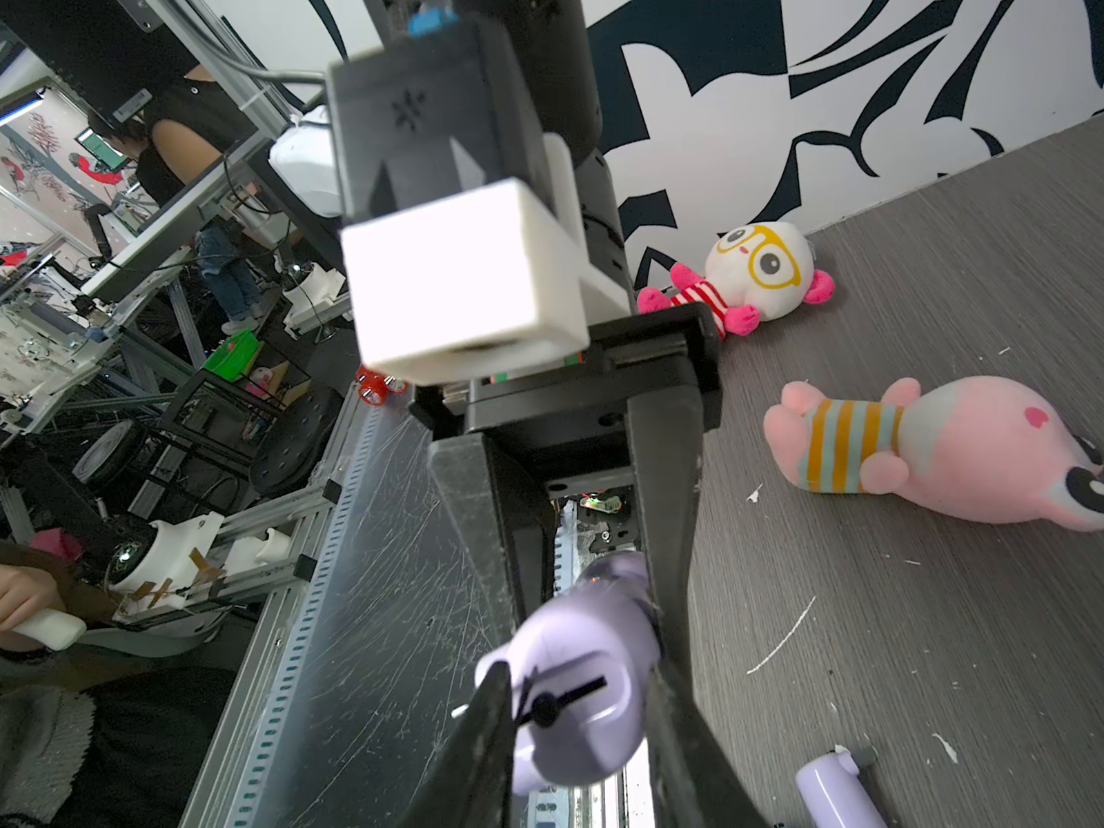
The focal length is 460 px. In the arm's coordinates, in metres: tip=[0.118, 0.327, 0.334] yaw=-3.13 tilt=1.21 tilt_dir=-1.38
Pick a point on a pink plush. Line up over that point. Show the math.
Pink plush: at (955, 452)
Spot straight below the gripper: (603, 688)
Error right in the picture ≈ 0.157 m
Error up in the picture ≈ 0.163 m
Picture right, in the arm's axes = (cos(yaw), sin(yaw)) = (cos(-3.13), sin(-3.13)) = (-1.000, -0.012)
Picture up, in the arm's axes = (-sin(yaw), cos(yaw)) = (0.012, -1.000)
Move = error right · picture right + error up · picture up = 0.157 · (-1.000, -0.012) + 0.163 · (0.012, -1.000) = (-0.155, -0.165) m
Target = tip + move = (0.118, 0.327) + (-0.155, -0.165) = (-0.037, 0.162) m
Distance to move = √((-0.155)² + (-0.165)²) = 0.226 m
Lined up before the move (within 0.02 m)? 0.226 ≥ 0.02, so no
